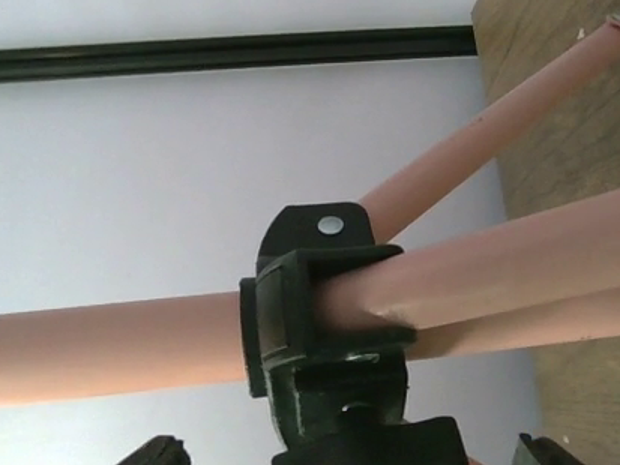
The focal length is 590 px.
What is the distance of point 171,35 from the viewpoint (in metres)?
0.72

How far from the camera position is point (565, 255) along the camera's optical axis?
0.08 metres

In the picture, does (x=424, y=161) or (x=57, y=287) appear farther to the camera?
(x=57, y=287)

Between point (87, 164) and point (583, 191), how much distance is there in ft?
1.82

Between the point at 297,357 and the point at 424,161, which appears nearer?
the point at 297,357

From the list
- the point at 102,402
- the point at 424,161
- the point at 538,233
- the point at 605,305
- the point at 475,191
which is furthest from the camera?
the point at 475,191

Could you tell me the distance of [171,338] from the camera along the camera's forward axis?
118 mm

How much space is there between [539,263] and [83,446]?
0.67m

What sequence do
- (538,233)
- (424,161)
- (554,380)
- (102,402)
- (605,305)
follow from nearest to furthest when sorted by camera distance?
1. (538,233)
2. (605,305)
3. (424,161)
4. (554,380)
5. (102,402)

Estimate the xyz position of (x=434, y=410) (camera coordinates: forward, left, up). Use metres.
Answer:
(0.666, -0.145, -0.207)

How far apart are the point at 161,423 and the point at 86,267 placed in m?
0.20

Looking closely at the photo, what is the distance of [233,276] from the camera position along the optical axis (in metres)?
0.70

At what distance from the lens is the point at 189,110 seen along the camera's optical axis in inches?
29.29

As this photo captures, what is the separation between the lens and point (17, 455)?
64.2cm

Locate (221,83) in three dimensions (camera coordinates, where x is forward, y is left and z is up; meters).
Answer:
(0.754, 0.110, 0.187)

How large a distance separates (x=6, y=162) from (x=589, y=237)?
2.489 feet

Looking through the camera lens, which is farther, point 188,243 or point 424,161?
point 188,243

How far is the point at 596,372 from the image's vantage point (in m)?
0.48

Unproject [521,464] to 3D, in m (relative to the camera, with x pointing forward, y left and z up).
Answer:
(0.085, -0.032, -0.035)

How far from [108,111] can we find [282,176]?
8.98 inches

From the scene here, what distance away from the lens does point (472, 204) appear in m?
0.73

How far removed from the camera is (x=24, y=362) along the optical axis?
0.382 feet
